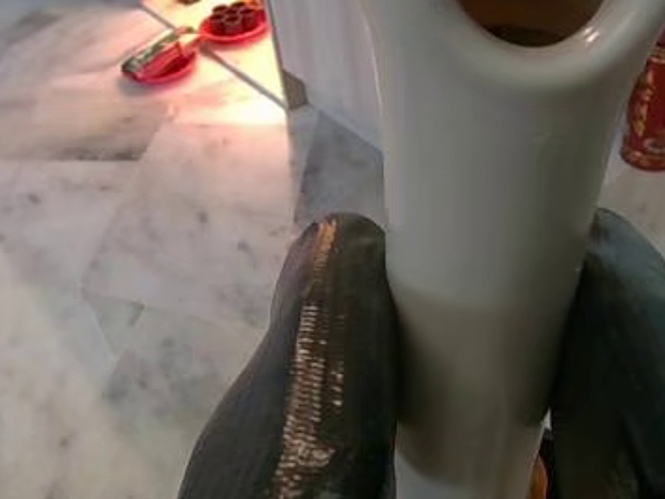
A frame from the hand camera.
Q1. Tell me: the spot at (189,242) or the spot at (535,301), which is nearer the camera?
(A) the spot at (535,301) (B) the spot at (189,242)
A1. (A) the spot at (535,301)

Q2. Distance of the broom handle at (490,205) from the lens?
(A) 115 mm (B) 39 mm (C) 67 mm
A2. (C) 67 mm

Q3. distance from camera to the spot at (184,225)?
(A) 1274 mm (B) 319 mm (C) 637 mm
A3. (A) 1274 mm

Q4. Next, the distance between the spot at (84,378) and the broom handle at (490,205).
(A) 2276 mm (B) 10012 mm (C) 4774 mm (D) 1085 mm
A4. (D) 1085 mm

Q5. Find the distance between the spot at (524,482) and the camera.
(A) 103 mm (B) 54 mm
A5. (A) 103 mm

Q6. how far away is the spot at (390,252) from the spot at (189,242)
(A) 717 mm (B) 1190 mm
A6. (B) 1190 mm

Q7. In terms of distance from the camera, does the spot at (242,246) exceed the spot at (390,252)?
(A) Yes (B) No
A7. (A) Yes

